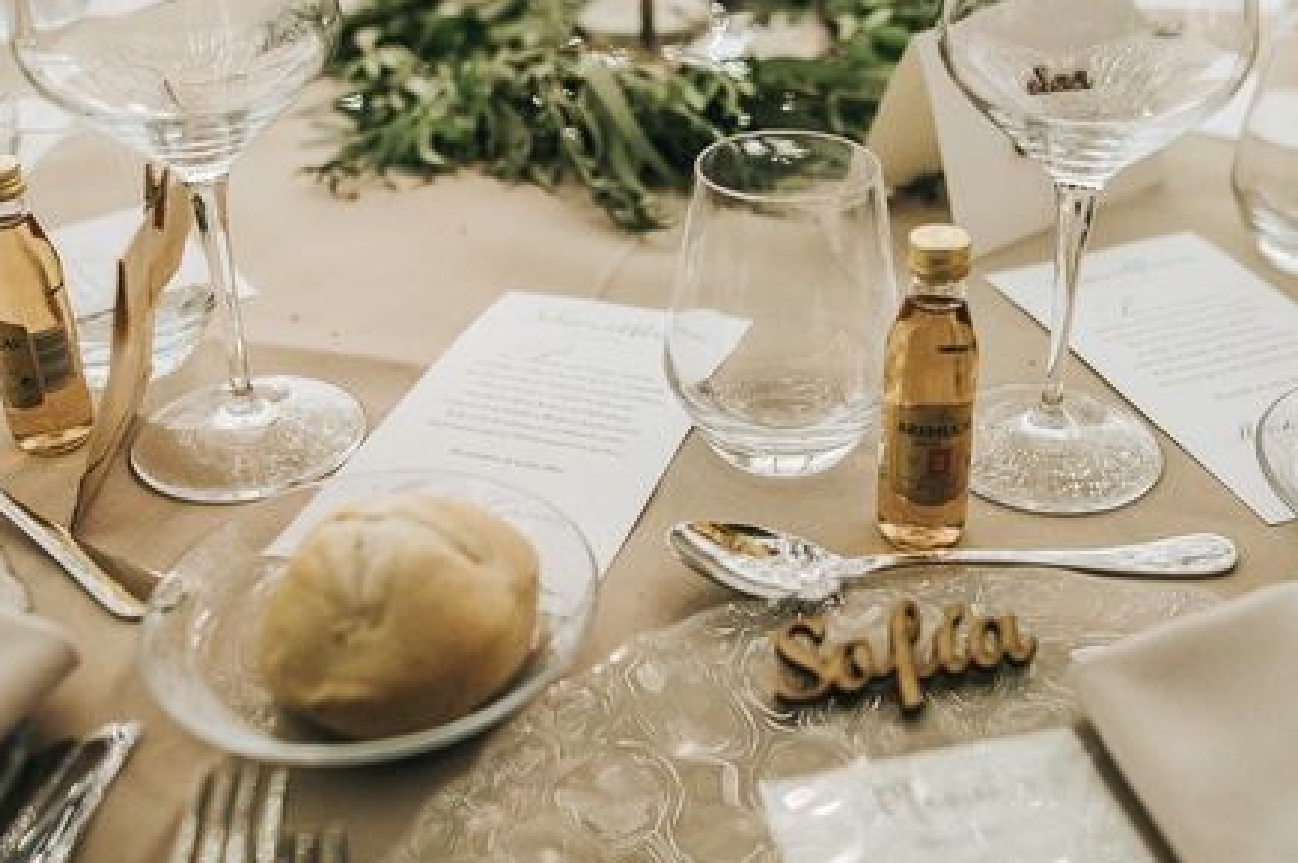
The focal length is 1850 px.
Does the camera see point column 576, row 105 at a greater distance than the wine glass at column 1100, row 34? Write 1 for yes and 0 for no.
1

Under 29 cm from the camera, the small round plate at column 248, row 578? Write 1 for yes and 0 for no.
0

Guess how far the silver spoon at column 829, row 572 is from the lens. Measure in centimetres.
Its depth is about 51.1 cm.

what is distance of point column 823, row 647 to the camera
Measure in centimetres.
I'd estimate 48.6 cm.

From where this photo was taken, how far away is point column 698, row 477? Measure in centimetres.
Maybe 57.6 cm.

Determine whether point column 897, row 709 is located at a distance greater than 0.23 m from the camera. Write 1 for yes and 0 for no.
1

